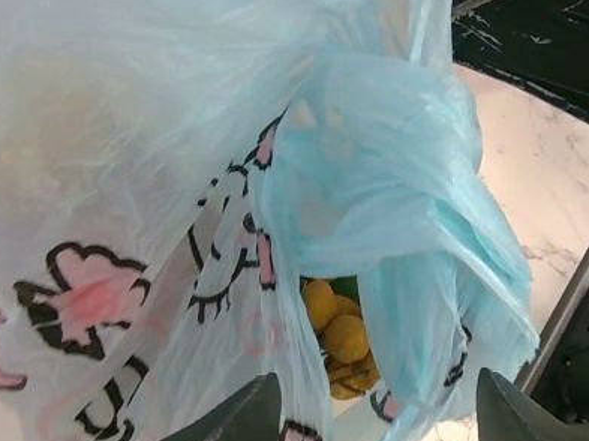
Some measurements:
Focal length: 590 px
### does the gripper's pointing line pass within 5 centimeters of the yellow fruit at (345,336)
no

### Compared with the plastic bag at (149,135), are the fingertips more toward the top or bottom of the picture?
bottom

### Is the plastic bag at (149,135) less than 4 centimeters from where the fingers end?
no

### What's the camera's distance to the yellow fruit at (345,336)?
28.5 centimeters

